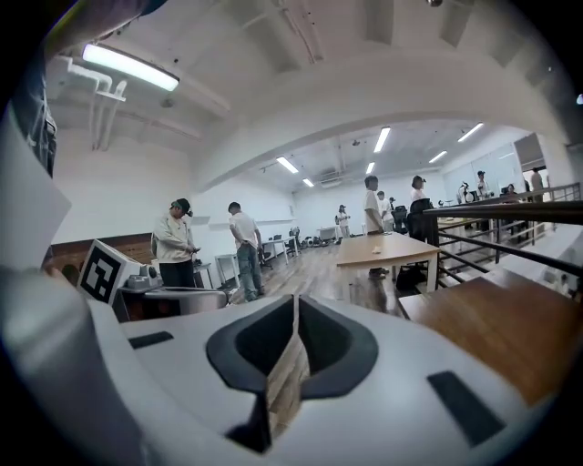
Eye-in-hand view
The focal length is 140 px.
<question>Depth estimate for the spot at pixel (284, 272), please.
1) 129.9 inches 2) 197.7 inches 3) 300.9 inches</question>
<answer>1</answer>
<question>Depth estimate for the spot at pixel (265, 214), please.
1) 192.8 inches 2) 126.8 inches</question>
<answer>1</answer>
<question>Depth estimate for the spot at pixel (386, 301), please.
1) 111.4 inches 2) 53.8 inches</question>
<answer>2</answer>
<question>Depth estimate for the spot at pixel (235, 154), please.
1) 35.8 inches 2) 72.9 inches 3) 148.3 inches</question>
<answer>2</answer>
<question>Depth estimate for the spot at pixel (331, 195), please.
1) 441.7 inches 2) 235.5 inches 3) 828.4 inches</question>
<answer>2</answer>
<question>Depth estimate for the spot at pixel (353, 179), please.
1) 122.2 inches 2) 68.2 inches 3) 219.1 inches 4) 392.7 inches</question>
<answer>3</answer>
